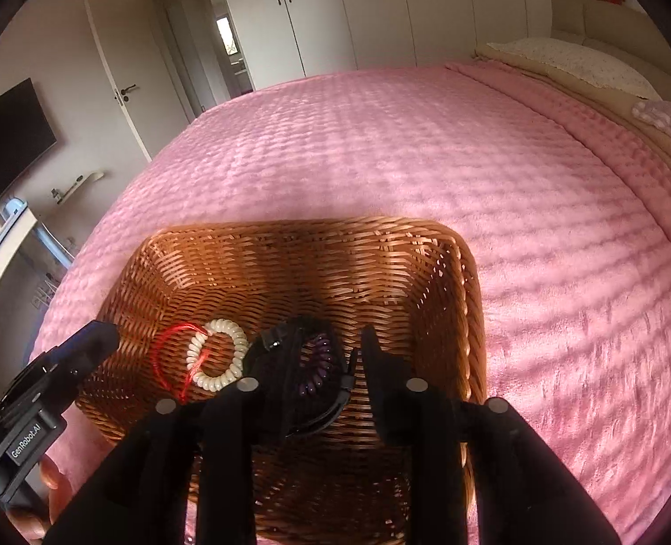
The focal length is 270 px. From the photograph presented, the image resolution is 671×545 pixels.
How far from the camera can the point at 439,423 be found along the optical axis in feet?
0.206

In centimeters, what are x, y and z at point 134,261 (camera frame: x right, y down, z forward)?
(-19.3, -1.0, 21.0)

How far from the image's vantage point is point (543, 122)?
39.9 centimetres

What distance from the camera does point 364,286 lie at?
0.660 feet

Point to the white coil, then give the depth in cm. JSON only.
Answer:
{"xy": [218, 355], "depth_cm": 18.0}

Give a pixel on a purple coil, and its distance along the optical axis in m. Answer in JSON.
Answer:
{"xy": [318, 370], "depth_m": 0.147}

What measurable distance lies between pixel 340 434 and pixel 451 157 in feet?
1.156

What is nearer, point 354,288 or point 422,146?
point 354,288

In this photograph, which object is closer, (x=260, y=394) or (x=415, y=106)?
(x=260, y=394)

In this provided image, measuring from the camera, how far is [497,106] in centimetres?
47.1

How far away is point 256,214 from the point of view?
12.29 inches

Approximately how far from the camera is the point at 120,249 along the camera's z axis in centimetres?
34.3

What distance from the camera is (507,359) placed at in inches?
6.20

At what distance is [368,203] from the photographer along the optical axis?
287 mm

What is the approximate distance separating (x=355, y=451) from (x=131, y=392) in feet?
0.642

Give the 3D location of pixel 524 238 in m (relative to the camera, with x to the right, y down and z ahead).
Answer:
(0.186, -0.033, 0.220)

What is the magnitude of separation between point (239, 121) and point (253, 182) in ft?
1.410

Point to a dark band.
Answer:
(334,404)

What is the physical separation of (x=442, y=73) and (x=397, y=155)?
779 mm

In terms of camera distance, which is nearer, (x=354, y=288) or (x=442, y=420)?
(x=442, y=420)
